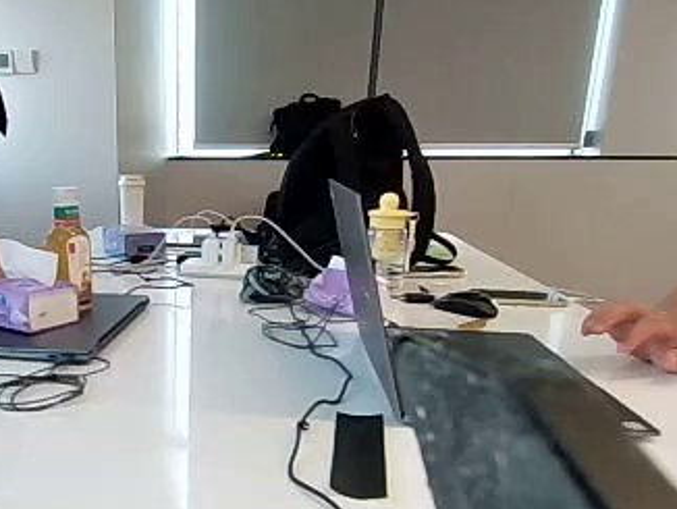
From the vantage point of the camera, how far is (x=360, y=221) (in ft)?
2.19

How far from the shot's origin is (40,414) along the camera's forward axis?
596 millimetres

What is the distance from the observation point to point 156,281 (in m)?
1.22

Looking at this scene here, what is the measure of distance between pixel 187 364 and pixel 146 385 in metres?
0.09

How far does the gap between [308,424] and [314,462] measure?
0.07 metres

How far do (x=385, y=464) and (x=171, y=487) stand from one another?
189 millimetres

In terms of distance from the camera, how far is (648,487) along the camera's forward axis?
2.54 inches

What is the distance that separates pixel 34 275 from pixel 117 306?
0.17 metres

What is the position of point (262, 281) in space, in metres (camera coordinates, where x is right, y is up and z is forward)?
(-0.133, -0.047, 1.109)

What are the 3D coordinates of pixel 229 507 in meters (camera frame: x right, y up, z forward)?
(-0.082, -0.195, 0.466)

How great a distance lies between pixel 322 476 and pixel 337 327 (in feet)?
1.54

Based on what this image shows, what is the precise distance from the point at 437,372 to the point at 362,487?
46.1 cm

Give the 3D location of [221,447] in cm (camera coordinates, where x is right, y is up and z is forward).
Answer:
(-10.6, -17.9, 56.3)

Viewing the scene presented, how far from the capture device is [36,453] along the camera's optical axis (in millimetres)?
516

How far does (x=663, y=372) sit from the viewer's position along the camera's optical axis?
895 millimetres

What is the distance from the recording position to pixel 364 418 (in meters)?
0.65

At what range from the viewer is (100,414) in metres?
0.61

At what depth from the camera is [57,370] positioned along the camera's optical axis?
2.318 feet
